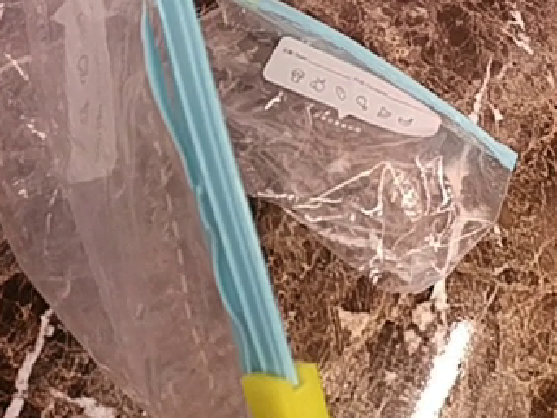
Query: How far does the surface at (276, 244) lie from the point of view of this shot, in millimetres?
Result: Approximately 254 millimetres
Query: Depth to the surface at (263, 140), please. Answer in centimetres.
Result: Approximately 27.8 centimetres
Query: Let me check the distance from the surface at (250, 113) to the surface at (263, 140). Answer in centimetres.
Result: Approximately 1.8 centimetres
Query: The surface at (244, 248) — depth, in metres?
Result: Approximately 0.077 metres
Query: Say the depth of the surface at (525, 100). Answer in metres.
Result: Approximately 0.329 metres
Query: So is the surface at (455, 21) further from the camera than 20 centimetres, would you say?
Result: Yes
